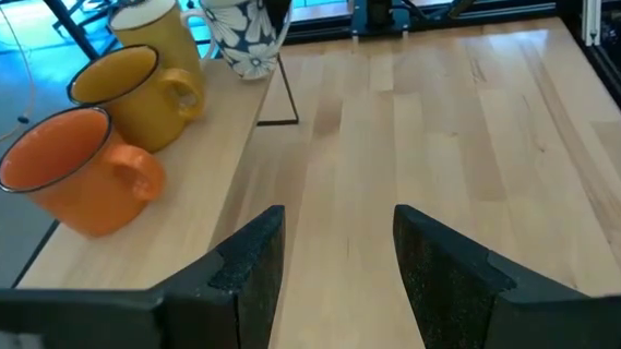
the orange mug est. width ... 9.2cm
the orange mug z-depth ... 31.8cm
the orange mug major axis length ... 14.0cm
